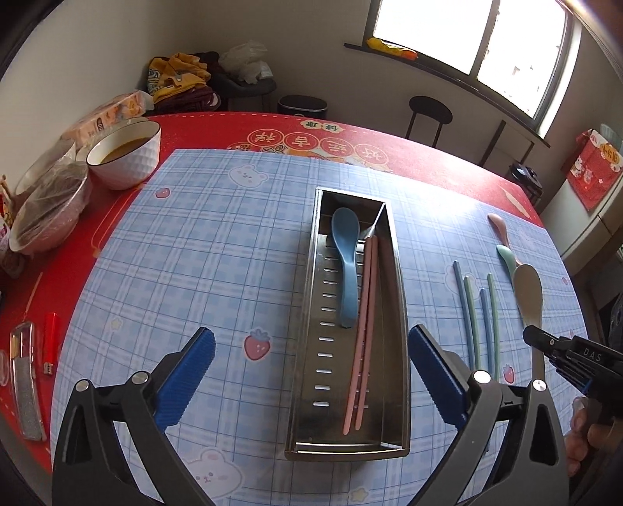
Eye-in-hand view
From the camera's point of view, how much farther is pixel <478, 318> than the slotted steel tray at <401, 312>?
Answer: 4.9 cm
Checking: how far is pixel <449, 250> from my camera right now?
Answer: 31.4 cm
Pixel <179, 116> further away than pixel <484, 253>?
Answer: yes
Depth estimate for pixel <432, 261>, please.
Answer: 29.6 cm
